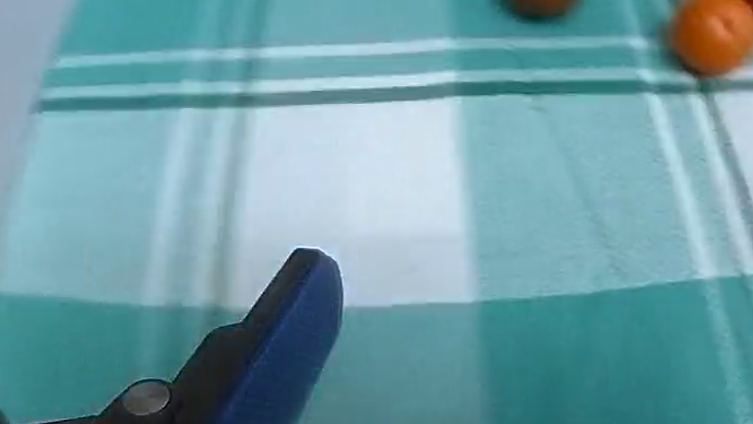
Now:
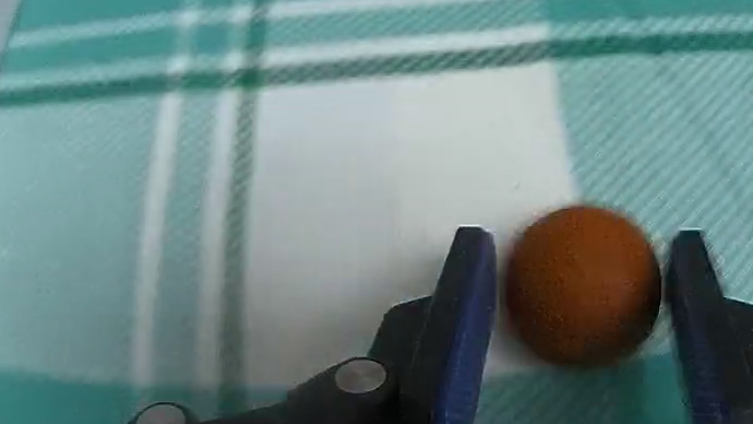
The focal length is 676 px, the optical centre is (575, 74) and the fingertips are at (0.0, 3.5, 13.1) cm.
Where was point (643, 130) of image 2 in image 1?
[519, 149]
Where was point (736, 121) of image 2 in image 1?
[591, 147]
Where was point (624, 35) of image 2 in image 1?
[514, 80]
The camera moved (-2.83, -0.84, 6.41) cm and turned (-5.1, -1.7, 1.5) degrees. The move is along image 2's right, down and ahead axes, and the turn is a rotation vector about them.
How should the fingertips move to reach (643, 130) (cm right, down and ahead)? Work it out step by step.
In image 1: (519, 149)
Lens distortion: small
Corrected for the turn = (519, 149) rotated by (5.1, 1.7, -1.5) degrees = (541, 90)
Parallax in x = 541 - 643 = -102 px
Pixels from centre = 541 - 575 = -34 px
Depth = (focal length × move right - pixels from centre × move ahead) / parallax = (676 × (-2.83) - (-34) × 6.41) / (-102) = (-1913.08 - (-217.94)) / (-102) = -1695.14 / (-102) = 16.6 cm
Right of the camera = (x - centre x) × depth / focal length = (643 - 575) × 16.6 / 676 = 1.7 cm
Down from the camera = (y - centre y) × depth / focal length = (130 - 74) × 16.6 / 676 = 1.4 cm
Offset = (right, down, depth) - fingertips = (1.7, 1.4, 16.6) - (0.0, 3.5, 13.1) = (1.7, -2.1, 3.5) cm
Would closing now pinch that exact spot? no
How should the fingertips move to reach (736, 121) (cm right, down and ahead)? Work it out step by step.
In image 1: (591, 147)
Lens distortion: small
Corrected for the turn = (591, 147) rotated by (5.1, 1.7, -1.5) degrees = (612, 86)
Parallax in x = 612 - 736 = -124 px
Pixels from centre = 612 - 575 = 37 px
Depth = (focal length × move right - pixels from centre × move ahead) / parallax = (676 × (-2.83) - 37 × 6.41) / (-124) = (-1913.08 - 237.17) / (-124) = -2150.25 / (-124) = 17.3 cm
Right of the camera = (x - centre x) × depth / focal length = (736 - 575) × 17.3 / 676 = 4.1 cm
Down from the camera = (y - centre y) × depth / focal length = (121 - 74) × 17.3 / 676 = 1.2 cm
Offset = (right, down, depth) - fingertips = (4.1, 1.2, 17.3) - (0.0, 3.5, 13.1) = (4.1, -2.3, 4.2) cm
Would closing now pinch that exact spot? no
